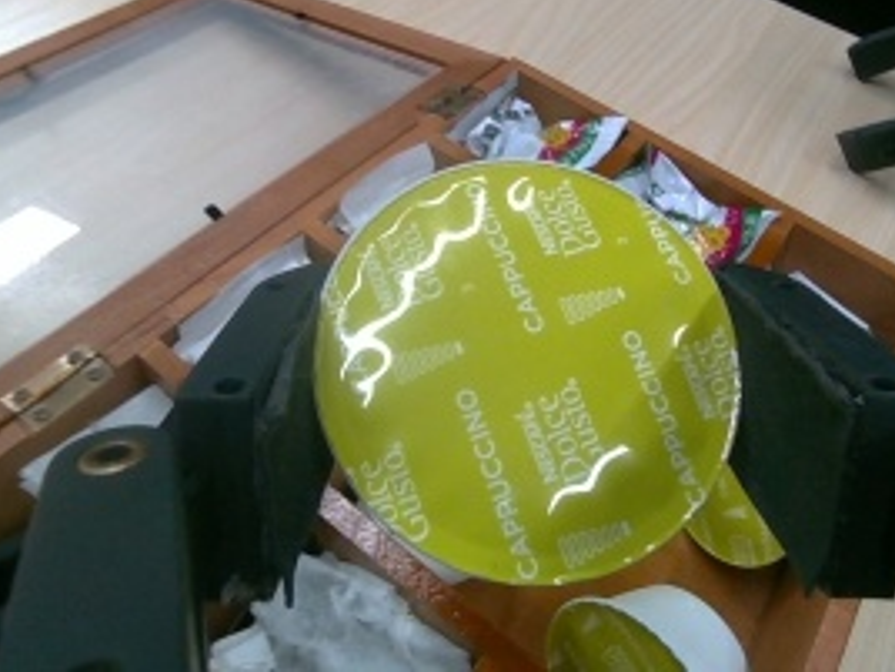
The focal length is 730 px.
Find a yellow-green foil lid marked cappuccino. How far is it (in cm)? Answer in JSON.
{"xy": [529, 362], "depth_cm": 8.6}
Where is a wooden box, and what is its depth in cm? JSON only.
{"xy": [185, 125], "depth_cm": 32.6}
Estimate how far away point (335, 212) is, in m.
0.24
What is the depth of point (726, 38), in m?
0.45
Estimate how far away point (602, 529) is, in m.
0.08
